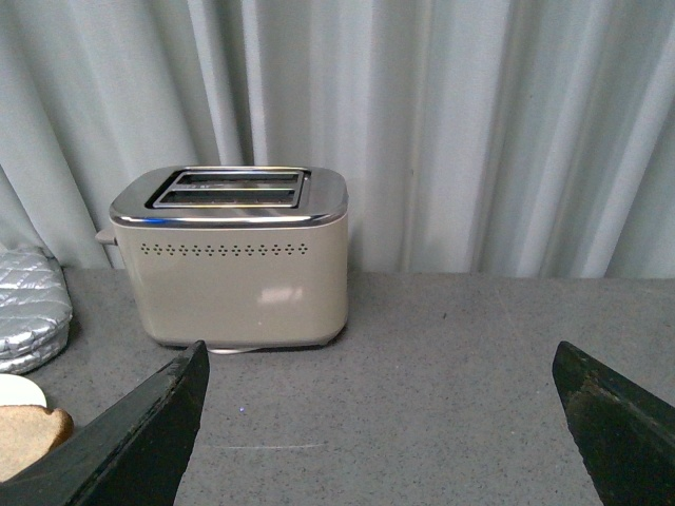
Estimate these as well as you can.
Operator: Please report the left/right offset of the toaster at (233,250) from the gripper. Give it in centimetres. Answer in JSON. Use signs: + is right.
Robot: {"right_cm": -11.3}
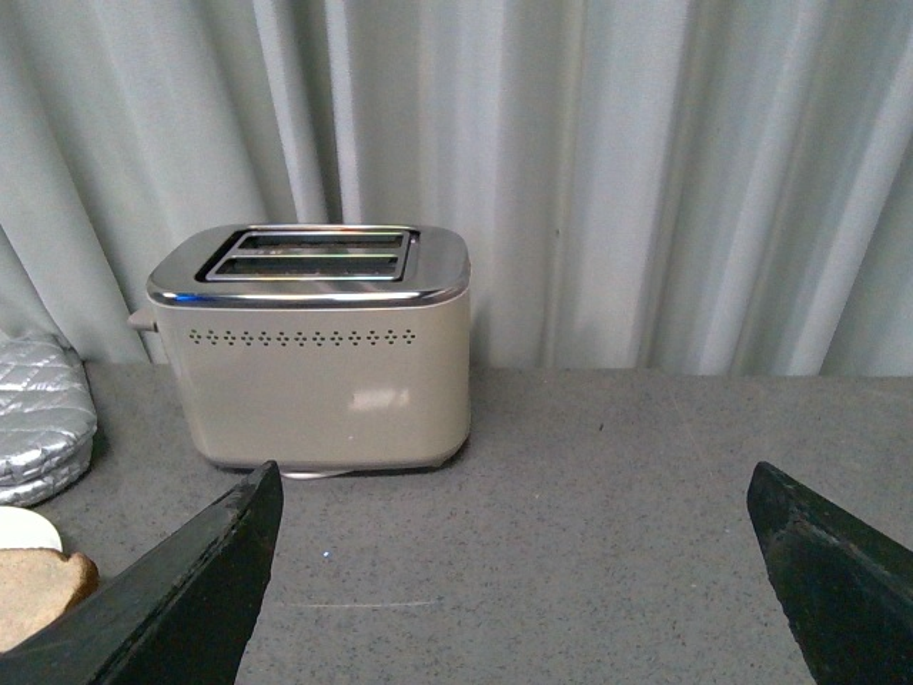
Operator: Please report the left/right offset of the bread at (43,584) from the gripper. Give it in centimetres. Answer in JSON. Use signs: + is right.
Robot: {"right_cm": -28.6}
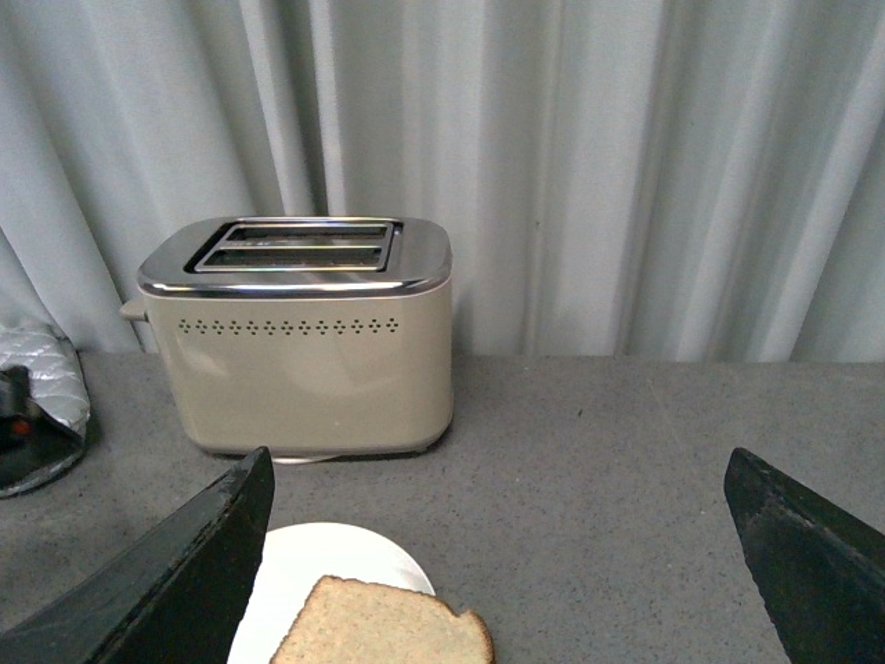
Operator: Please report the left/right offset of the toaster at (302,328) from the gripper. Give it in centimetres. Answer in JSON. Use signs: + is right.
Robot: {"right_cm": -11.7}
